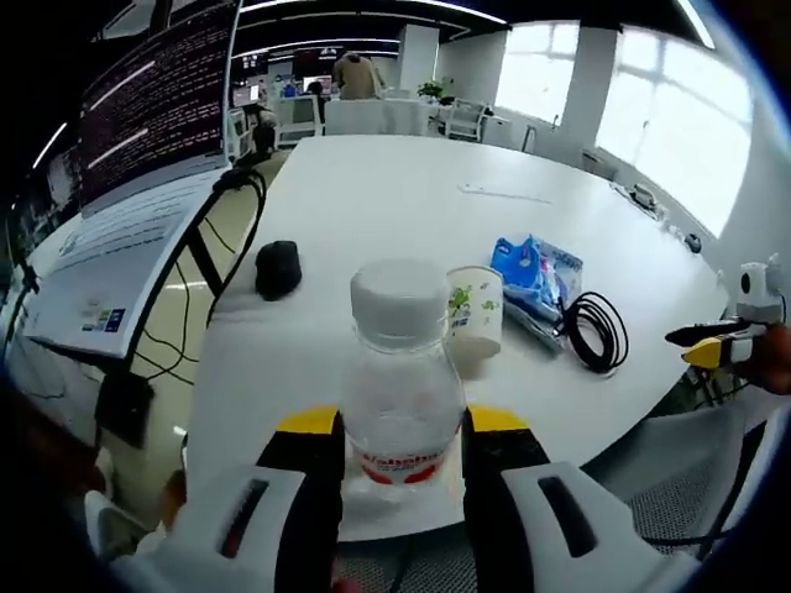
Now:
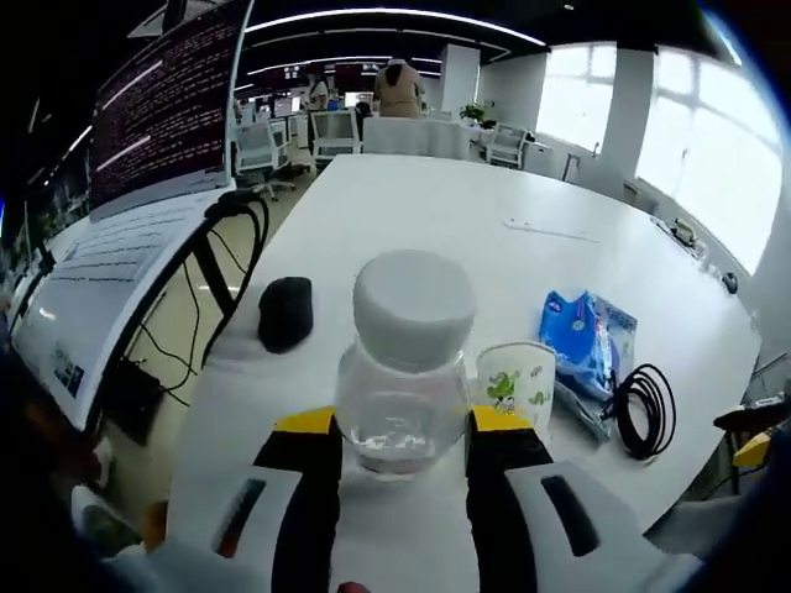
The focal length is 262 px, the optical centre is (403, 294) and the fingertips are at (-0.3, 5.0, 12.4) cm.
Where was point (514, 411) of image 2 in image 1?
[469, 314]
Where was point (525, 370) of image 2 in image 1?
[476, 284]
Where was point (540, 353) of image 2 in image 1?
[487, 274]
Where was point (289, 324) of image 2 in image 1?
[282, 276]
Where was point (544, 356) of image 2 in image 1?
[490, 276]
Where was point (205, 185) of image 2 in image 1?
[205, 167]
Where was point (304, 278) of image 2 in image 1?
[290, 241]
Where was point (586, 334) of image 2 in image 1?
[532, 268]
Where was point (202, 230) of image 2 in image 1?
[210, 201]
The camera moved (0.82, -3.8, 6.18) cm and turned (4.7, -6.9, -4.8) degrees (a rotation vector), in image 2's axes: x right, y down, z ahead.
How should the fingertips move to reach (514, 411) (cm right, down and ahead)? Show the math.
Same point in image 1: (469, 314)
Lens distortion: too large to triangulate
Depth by eye ≈ 15.7 cm
Right of the camera ≈ 7.7 cm
Down from the camera ≈ 8.2 cm
Offset = (right, down, depth) - fingertips = (7.7, 8.2, 15.7) - (-0.3, 5.0, 12.4) = (8.0, 3.2, 3.3) cm
Between the fingers? no
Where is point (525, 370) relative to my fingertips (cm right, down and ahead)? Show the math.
Same point in image 1: (476, 284)
Lens distortion: too large to triangulate
Depth by eye ≈ 17.3 cm
Right of the camera ≈ 9.1 cm
Down from the camera ≈ 5.6 cm
Offset = (right, down, depth) - fingertips = (9.1, 5.6, 17.3) - (-0.3, 5.0, 12.4) = (9.4, 0.6, 4.9) cm
Between the fingers? no
